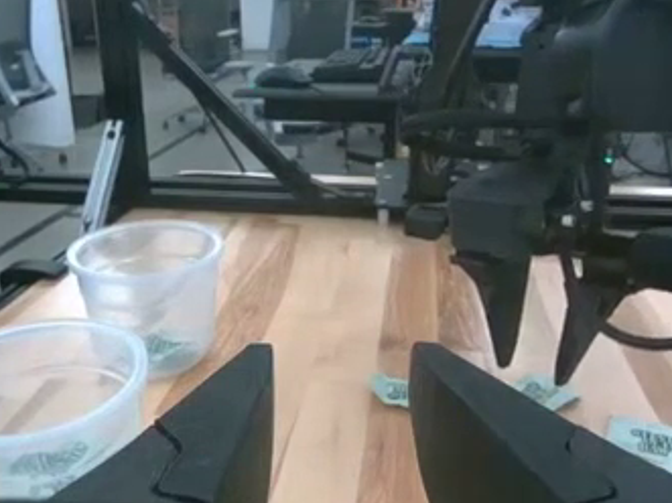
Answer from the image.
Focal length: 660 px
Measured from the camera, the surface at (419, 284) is 0.60m away.
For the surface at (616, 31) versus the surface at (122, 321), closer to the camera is the surface at (616, 31).
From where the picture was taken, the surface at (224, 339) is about 0.50m away.
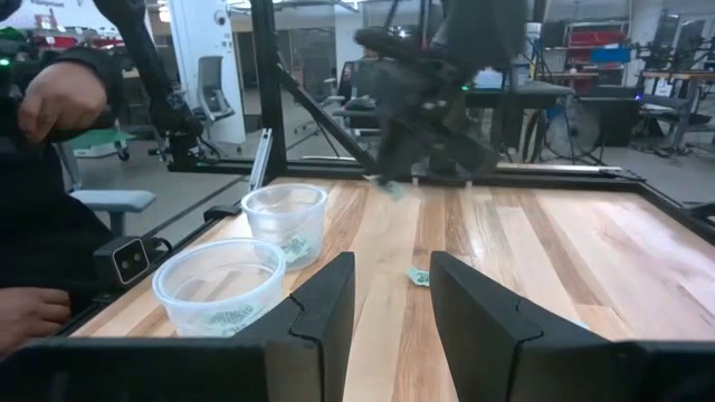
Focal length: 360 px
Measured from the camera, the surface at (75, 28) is 3.44m away.
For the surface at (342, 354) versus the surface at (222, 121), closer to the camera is the surface at (342, 354).
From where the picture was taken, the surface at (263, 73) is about 0.73m away.
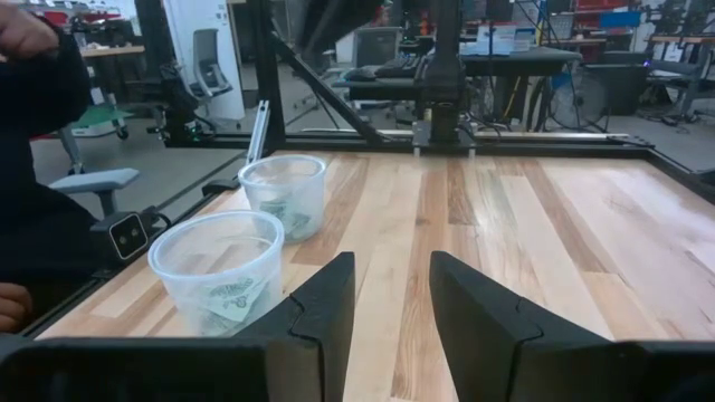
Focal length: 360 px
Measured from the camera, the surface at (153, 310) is 0.35m away.
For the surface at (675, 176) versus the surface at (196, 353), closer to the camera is the surface at (196, 353).
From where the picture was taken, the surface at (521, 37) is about 1.28m away.
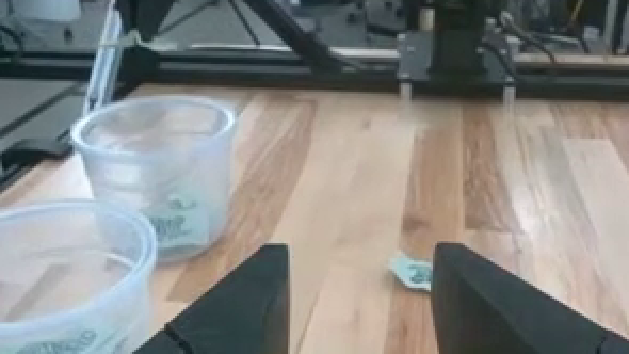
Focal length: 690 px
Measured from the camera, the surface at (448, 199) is 0.53m away.
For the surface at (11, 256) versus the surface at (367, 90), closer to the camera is the surface at (11, 256).
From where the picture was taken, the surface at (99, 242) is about 0.34m away.
